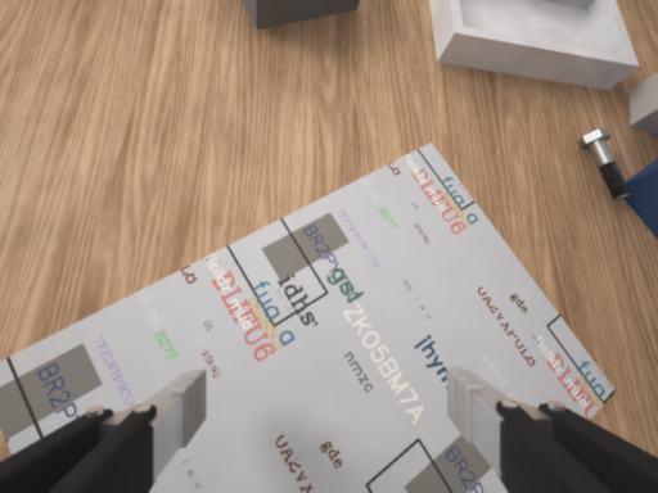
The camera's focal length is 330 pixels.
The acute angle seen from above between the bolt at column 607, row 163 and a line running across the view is 78°.
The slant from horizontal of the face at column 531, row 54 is 89°.
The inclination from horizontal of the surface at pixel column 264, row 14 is 90°.
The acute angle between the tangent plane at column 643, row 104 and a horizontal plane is 90°.
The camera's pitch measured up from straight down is 20°.
